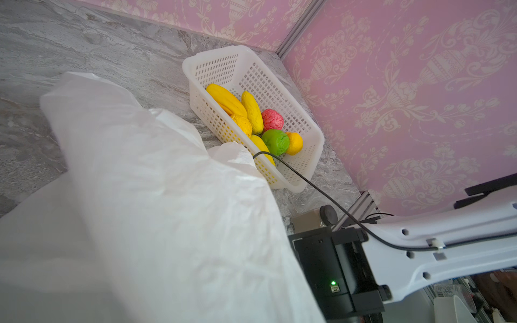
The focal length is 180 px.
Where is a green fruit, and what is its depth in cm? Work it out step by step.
Location: (275, 138)
Opposite edges: (269, 129), (284, 152)
Apparent size = sqrt((284 - 269)^2 + (152 - 129)^2) = 27 px
Actual size: about 7.0 cm
Depth = focal length * actual size / apparent size = 180 * 7.0 / 27 = 46.7 cm
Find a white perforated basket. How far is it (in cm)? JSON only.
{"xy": [230, 66], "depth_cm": 50.4}
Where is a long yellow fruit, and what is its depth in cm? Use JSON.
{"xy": [223, 97], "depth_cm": 45.1}
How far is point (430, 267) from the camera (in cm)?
15.8
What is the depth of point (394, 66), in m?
0.64
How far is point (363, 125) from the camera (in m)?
0.74
